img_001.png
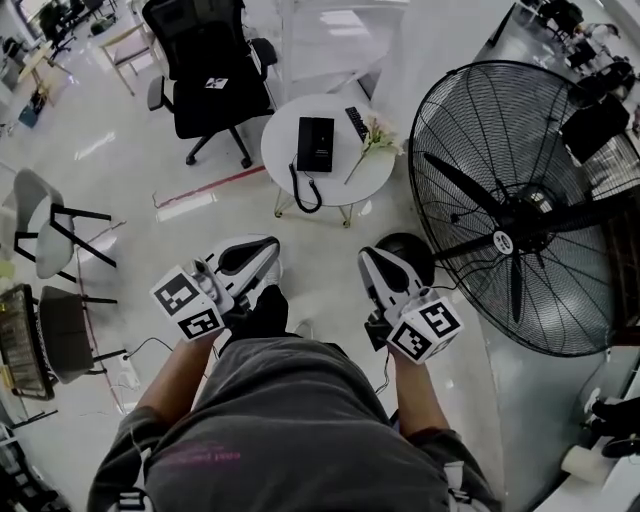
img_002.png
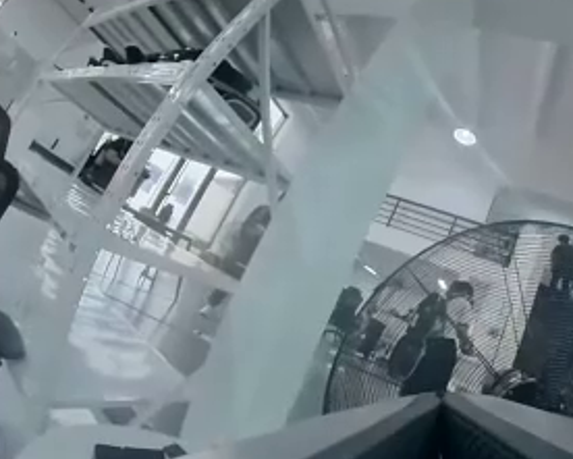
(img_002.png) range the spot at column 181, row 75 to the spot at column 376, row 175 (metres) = 0.629
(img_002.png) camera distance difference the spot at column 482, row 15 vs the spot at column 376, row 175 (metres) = 0.164
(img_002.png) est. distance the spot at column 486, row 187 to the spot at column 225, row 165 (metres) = 4.990
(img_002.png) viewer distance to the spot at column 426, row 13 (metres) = 1.123
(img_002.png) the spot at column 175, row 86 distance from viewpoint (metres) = 0.748
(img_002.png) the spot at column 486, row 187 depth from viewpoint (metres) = 4.763
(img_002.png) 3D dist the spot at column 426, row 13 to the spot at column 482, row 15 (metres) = 0.373
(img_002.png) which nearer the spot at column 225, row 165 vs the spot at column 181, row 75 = spot at column 181, row 75
